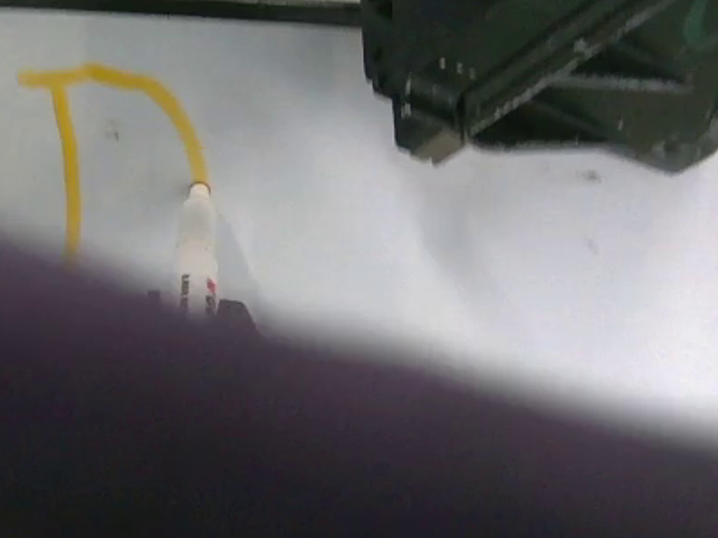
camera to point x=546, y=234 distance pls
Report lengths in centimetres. 20.6 centimetres
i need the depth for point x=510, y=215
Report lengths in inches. 7.9 inches
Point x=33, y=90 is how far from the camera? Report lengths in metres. 0.161 metres
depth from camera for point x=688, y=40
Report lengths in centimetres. 15.7 centimetres
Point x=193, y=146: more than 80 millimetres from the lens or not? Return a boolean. true
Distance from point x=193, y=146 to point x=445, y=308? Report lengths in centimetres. 7.8 centimetres
